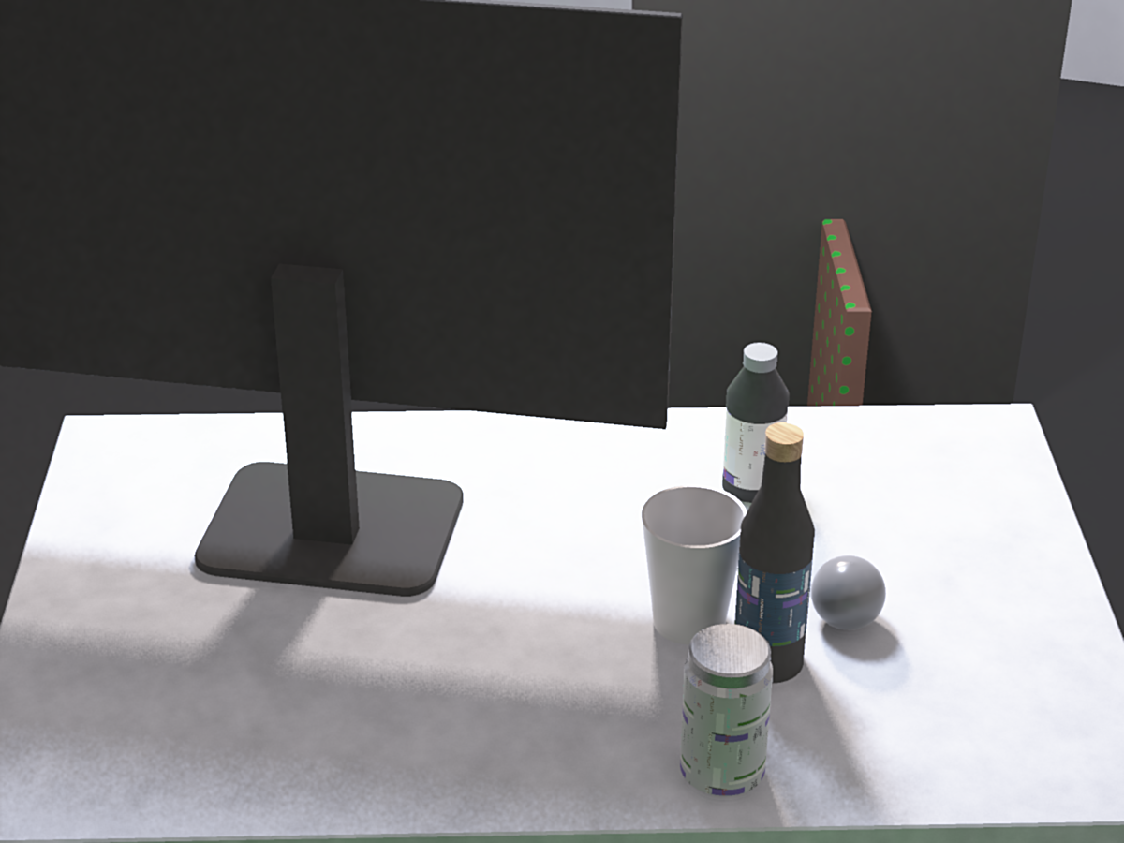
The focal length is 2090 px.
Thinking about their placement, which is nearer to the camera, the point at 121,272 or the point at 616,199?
the point at 616,199

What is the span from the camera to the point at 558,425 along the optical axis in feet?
6.729

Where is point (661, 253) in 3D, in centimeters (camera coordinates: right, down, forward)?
(8.1, -13.6, 168.6)

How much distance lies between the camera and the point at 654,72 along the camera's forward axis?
1.600 metres

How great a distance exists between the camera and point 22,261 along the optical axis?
1795 millimetres

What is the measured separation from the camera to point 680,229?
3.259m

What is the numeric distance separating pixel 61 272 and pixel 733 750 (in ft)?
2.321

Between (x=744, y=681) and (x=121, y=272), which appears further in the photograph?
(x=121, y=272)

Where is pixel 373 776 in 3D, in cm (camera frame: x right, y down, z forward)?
(-14.8, 27.9, 164.0)

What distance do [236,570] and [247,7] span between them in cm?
50.5

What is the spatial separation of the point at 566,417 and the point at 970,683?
1.332 ft

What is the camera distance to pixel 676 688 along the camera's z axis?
5.669 ft

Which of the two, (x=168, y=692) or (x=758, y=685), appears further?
(x=168, y=692)

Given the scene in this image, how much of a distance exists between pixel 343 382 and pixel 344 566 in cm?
17.4

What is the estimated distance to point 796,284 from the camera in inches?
130.66

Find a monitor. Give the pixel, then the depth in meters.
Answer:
(343, 234), 1.726 meters

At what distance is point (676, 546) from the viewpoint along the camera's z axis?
170.4 cm

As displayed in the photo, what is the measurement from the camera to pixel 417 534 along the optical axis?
1.887 metres
